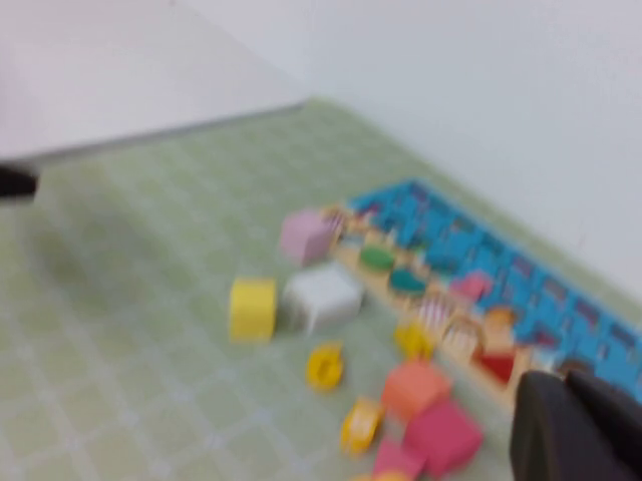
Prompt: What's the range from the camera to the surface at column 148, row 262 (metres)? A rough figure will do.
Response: 0.52 m or so.

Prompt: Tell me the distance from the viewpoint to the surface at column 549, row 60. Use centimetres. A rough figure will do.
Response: Depth: 57 cm.

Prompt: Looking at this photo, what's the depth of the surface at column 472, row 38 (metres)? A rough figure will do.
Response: That's 0.63 m.

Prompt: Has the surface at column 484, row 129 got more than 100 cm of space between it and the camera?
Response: no

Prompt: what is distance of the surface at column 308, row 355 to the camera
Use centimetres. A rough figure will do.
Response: Depth: 46 cm.

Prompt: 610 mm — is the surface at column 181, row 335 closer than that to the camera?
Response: yes

